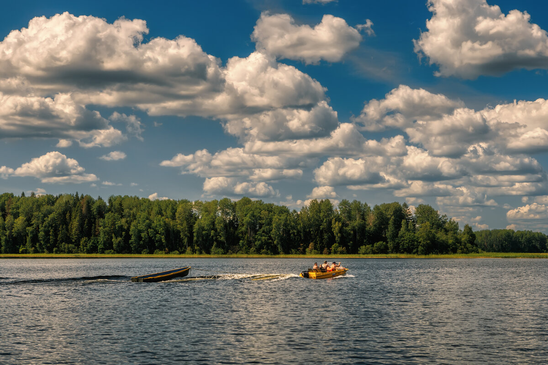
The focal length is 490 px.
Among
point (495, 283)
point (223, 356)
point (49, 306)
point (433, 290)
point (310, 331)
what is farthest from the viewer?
point (495, 283)

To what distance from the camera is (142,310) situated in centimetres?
4544

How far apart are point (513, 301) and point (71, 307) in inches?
1787

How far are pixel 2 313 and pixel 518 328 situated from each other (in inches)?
1686

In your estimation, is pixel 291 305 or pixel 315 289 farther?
pixel 315 289

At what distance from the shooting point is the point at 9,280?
7644 cm

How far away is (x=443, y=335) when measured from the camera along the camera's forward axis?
3391 centimetres

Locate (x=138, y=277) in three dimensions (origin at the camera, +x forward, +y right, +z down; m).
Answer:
(74.56, -20.55, 14.33)

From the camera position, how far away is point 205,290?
63.3 m

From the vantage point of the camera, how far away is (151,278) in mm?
74688

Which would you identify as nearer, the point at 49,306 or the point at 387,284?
the point at 49,306

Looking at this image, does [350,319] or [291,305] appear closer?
[350,319]

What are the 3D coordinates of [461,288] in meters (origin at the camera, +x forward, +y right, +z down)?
(67.19, 25.49, 14.41)

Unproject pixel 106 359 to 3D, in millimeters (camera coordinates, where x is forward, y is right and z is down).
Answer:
(27203, -9260, 9789)

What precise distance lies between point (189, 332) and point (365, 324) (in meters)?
13.4

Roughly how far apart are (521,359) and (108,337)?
25.7 meters

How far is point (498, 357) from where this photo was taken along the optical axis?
1093 inches

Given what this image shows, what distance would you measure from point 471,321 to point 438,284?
34.7m

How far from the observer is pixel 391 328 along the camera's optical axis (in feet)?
120

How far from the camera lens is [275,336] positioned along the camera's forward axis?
33250 mm

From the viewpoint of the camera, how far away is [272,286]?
224 ft

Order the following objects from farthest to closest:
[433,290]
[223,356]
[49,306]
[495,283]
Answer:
[495,283]
[433,290]
[49,306]
[223,356]

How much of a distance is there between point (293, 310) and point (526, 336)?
19662mm
